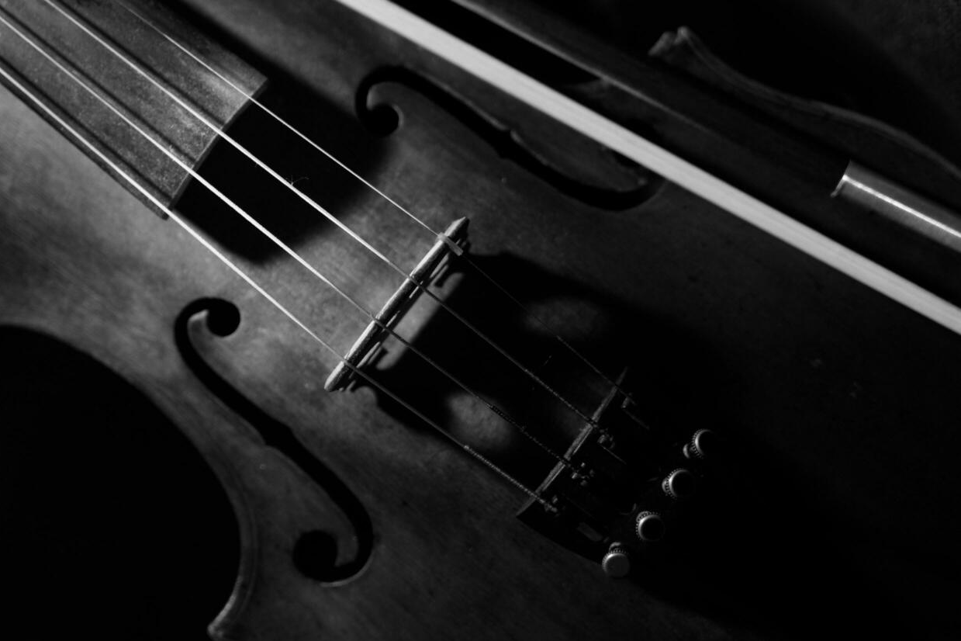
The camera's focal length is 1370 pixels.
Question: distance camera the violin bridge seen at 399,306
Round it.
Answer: 26 centimeters

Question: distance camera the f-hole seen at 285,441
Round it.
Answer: 28 centimeters

